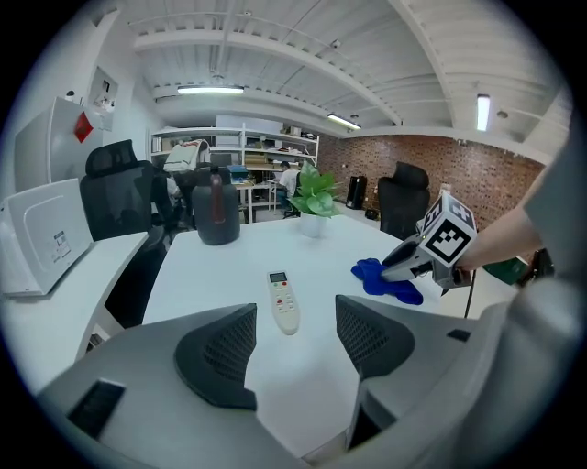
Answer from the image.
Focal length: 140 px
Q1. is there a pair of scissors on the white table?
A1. no, there isn't

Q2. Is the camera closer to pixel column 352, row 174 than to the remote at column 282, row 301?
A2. no

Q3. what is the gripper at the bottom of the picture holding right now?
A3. nothing, its jaws are open and empty.

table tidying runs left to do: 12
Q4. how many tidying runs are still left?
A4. 12 runs

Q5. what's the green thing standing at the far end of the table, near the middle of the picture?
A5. a potted plant

